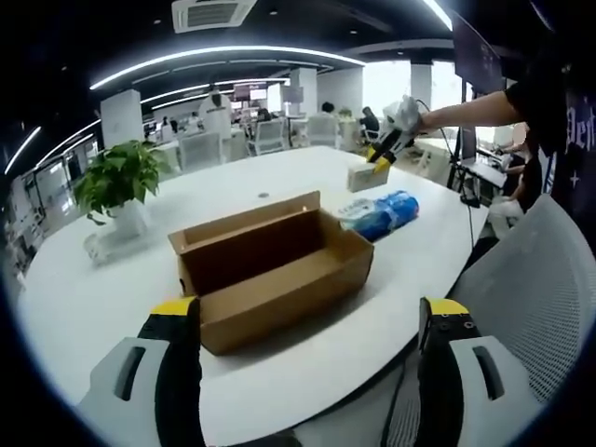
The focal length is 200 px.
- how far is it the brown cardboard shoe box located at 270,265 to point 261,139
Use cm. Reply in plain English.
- About 268.9 cm.
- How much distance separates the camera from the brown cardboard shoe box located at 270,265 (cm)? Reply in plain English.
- The brown cardboard shoe box located at 270,265 sits about 38.6 cm away.
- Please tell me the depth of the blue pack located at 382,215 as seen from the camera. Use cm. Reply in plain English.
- 44.6 cm or so.
